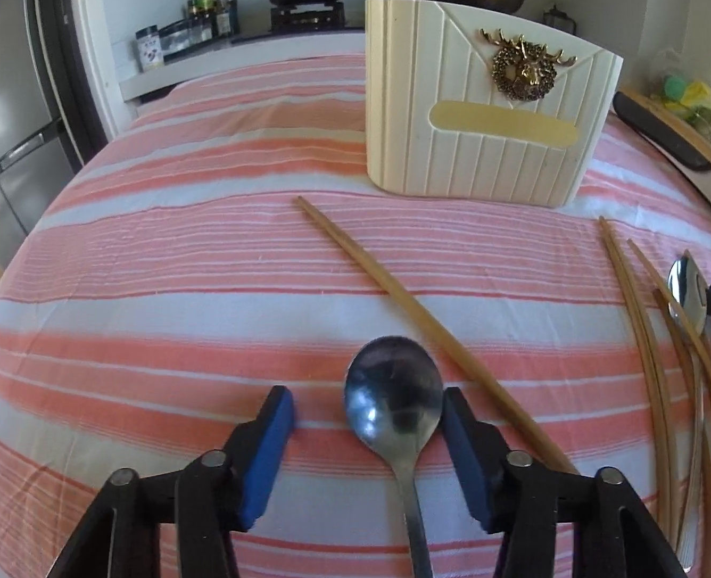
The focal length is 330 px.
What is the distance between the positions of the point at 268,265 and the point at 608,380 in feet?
0.583

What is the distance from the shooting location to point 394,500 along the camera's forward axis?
9.4 centimetres

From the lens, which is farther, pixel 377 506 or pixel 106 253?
pixel 106 253

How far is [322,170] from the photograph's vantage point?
0.723 ft

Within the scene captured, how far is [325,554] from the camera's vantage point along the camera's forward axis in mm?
81

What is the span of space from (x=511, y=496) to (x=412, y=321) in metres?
0.088

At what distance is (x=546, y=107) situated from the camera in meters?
0.143

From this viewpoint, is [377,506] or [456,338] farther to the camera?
[456,338]

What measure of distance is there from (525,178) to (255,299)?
0.177 meters

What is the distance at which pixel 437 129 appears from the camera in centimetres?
16.5

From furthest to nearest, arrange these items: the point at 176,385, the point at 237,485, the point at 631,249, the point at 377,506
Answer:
1. the point at 631,249
2. the point at 176,385
3. the point at 377,506
4. the point at 237,485

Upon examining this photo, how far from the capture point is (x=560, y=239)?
177mm

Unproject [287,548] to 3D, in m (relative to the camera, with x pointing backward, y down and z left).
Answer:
(-0.082, 0.086, 0.024)

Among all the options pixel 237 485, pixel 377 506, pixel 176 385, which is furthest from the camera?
pixel 176 385

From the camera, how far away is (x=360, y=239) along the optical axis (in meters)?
0.174

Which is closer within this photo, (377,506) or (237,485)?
(237,485)

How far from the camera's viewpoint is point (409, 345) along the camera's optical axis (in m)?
0.107

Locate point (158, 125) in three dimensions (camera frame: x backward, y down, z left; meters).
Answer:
(-0.333, -0.217, 0.255)

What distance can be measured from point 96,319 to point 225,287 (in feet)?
0.279

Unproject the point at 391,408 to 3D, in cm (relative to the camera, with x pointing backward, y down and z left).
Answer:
(-9.7, 3.7, -1.1)

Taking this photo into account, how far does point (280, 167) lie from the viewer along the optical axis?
225 millimetres

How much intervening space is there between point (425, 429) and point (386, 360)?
0.027 m

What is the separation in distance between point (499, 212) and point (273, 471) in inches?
7.36
